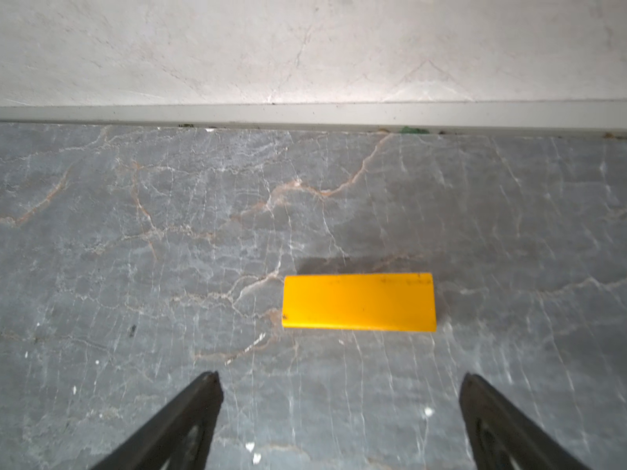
From one end to the other, the orange-yellow block is roughly 8.8 centimeters.
